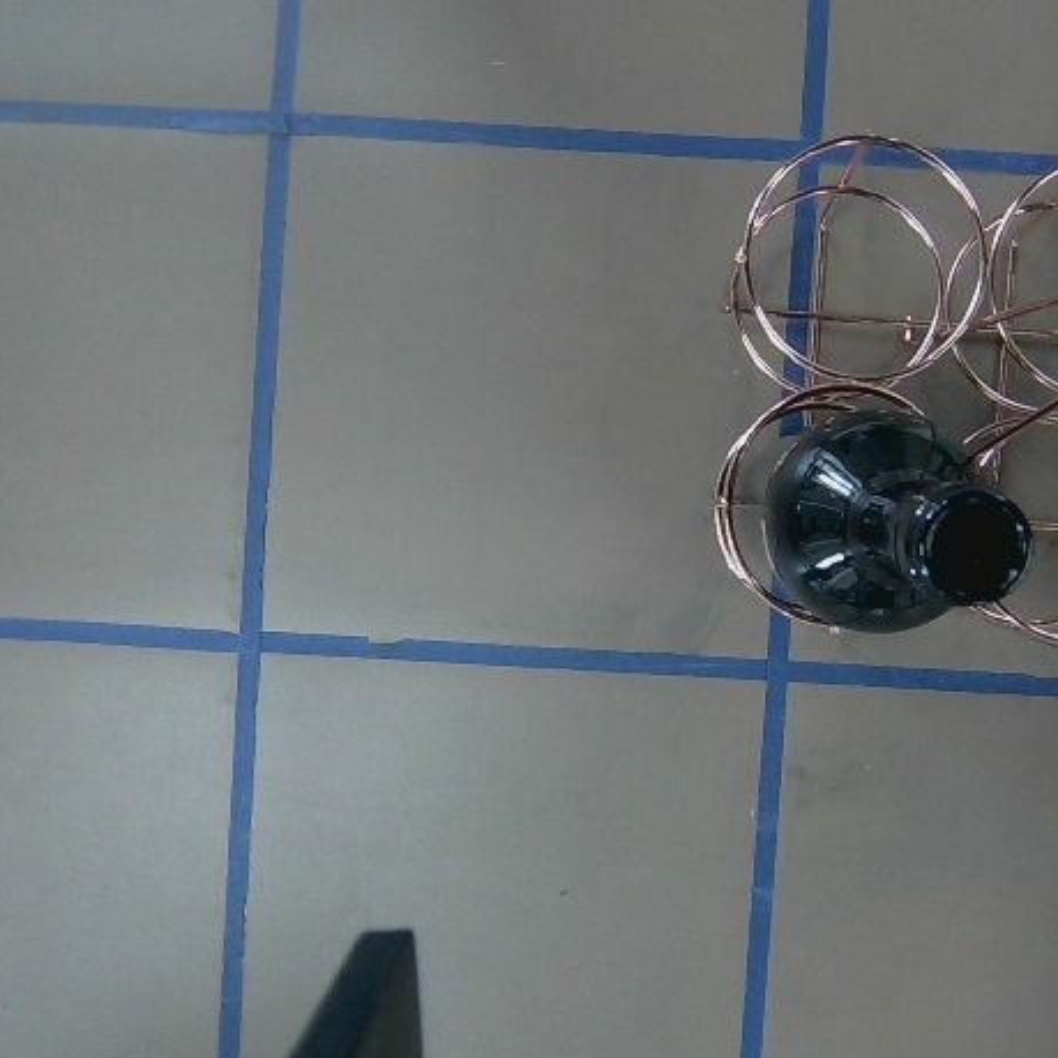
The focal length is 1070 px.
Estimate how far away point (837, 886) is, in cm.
49.4
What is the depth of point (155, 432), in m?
0.489
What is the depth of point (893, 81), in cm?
48.4
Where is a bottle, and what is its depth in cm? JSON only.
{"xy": [911, 512], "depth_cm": 24.9}
